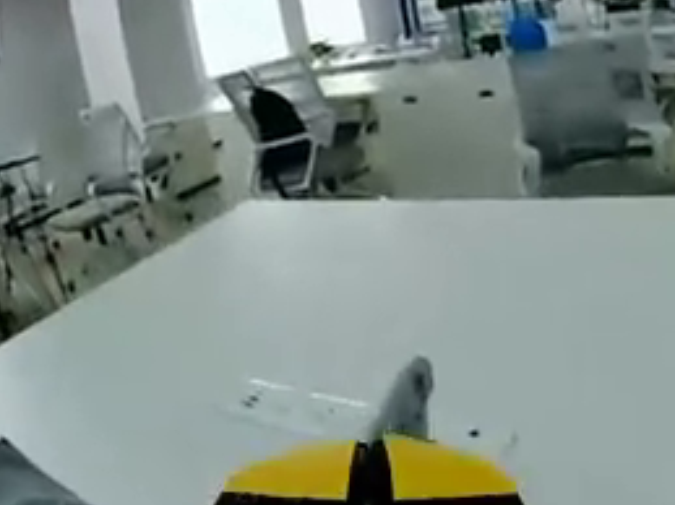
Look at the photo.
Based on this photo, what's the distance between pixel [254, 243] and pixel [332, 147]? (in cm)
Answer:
187.1 cm
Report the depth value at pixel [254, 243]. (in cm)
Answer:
98.8 cm
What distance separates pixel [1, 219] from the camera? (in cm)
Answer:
215.0 cm
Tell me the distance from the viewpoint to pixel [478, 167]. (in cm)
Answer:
261.2 cm
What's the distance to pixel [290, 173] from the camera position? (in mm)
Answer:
2526 mm
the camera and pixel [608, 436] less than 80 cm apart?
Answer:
yes
